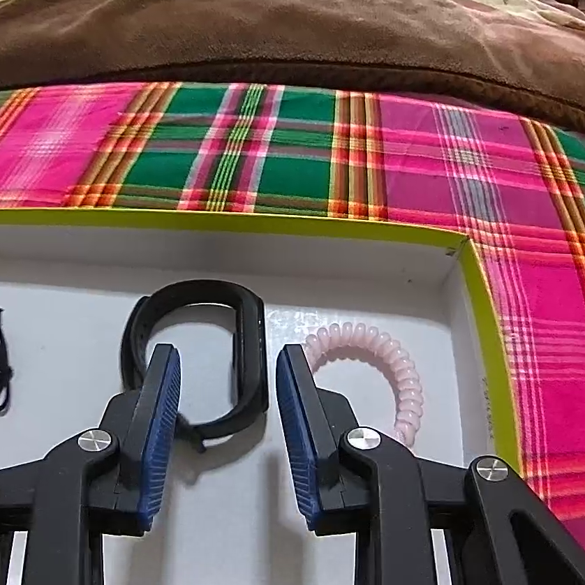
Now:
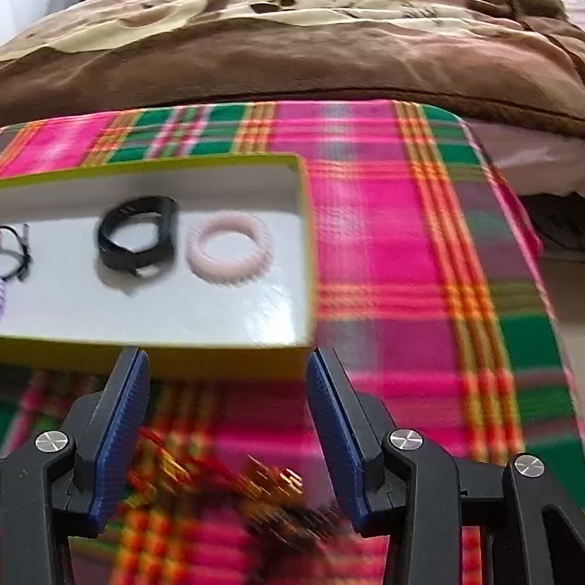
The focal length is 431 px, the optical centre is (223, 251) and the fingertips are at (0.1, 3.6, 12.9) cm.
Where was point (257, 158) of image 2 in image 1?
[390, 228]
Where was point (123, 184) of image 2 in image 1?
[161, 243]
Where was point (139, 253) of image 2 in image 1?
[210, 423]
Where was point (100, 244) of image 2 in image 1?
[129, 369]
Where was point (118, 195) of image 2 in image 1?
[152, 261]
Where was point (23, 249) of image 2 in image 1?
out of view
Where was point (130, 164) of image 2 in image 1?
[171, 202]
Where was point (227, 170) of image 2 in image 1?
[341, 243]
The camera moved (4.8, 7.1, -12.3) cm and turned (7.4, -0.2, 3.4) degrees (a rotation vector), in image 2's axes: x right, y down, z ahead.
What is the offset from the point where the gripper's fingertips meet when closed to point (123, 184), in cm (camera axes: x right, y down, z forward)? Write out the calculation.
Same point in image 1: (161, 243)
Lens distortion: small
With the camera's turn undone = (161, 243) rotated by (-7.4, 0.2, -3.4) degrees = (163, 303)
Disparity in y = 303 − 184 = 119 px
Pixels from centre = 303 − 251 = 52 px
Depth = (focal length × move down − pixels from centre × move ahead) ÷ disparity = (431 × 7.1 − 52 × (-12.3)) ÷ 119 = (3060.1 − (-639.6)) ÷ 119 = 3699.7 ÷ 119 = 31.1 cm
Right of the camera ≈ -7.4 cm
Down from the camera ≈ -4.9 cm
Offset = (right, down, depth) − fingertips = (-7.4, -4.9, 31.1) − (0.1, 3.6, 12.9) = (-7.5, -8.5, 18.2) cm
Between the fingers? no
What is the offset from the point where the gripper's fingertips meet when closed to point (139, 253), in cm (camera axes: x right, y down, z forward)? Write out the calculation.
Same point in image 1: (210, 423)
Lens distortion: small
With the camera's turn undone = (210, 423) rotated by (-7.4, 0.2, -3.4) degrees = (223, 492)
Disparity in y = 492 − 253 = 239 px
Pixels from centre = 492 − 251 = 241 px
Depth = (focal length × move down − pixels from centre × move ahead) ÷ disparity = (431 × 7.1 − 241 × (-12.3)) ÷ 239 = (3060.1 − (-2964.3)) ÷ 239 = 6024.4 ÷ 239 = 25.2 cm
Right of the camera = (x − centre x) × depth ÷ focal length = (139 − 223) × 25.2 ÷ 431 = -4.9 cm
Down from the camera = (y − centre y) × depth ÷ focal length = (253 − 251) × 25.2 ÷ 431 = 0.1 cm
Offset = (right, down, depth) − fingertips = (-4.9, 0.1, 25.2) − (0.1, 3.6, 12.9) = (-5.0, -3.5, 12.3) cm
Between the fingers? no
